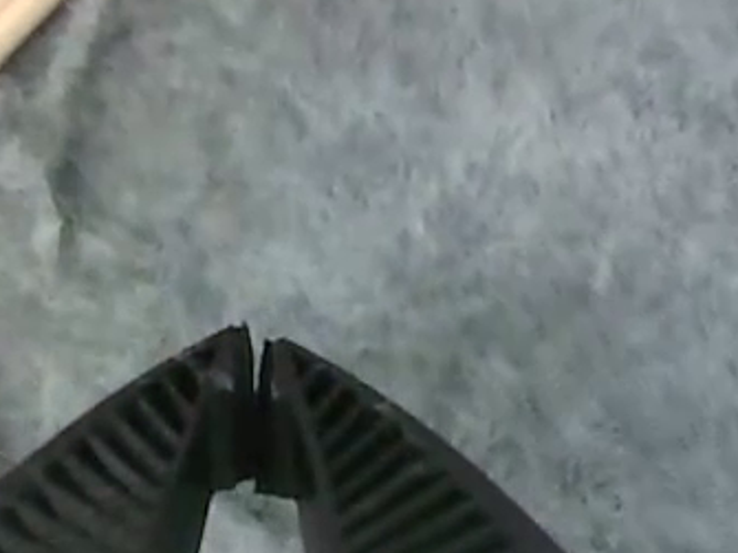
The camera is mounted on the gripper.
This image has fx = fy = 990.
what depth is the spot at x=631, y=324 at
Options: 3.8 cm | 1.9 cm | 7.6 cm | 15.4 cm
15.4 cm
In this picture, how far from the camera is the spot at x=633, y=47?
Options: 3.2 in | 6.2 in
6.2 in
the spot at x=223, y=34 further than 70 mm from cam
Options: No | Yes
Yes
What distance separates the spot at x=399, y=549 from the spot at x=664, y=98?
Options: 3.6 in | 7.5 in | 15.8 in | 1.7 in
3.6 in
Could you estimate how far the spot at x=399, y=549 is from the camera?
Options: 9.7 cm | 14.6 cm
9.7 cm
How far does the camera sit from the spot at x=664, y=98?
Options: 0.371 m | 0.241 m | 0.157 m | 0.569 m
0.157 m
